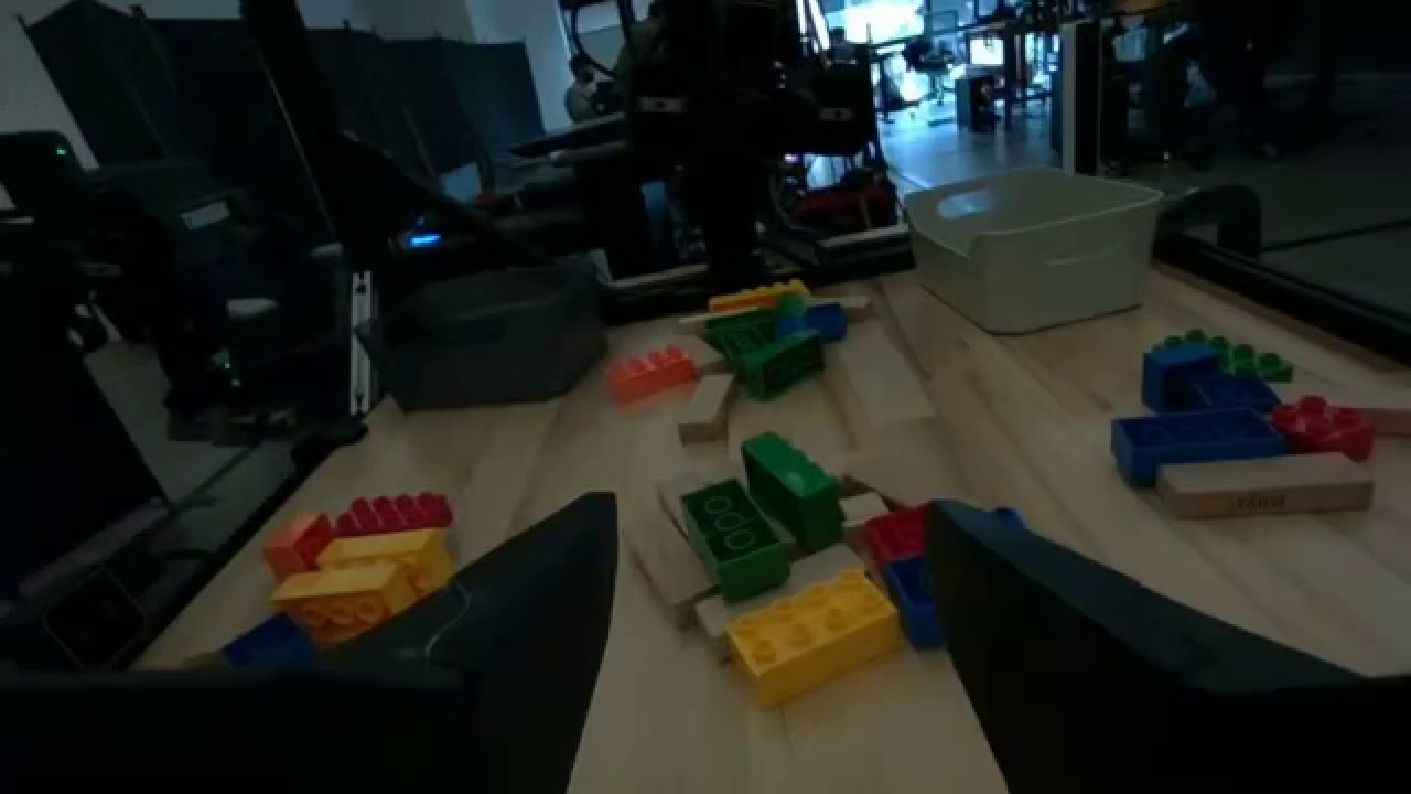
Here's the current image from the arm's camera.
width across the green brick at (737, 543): 3.4 cm
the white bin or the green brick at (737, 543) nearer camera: the green brick
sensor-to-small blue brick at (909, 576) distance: 29.8 cm
